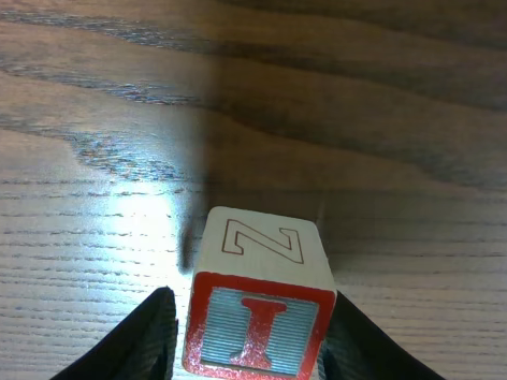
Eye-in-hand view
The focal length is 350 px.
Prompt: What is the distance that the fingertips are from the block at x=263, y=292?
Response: 0.024 meters.

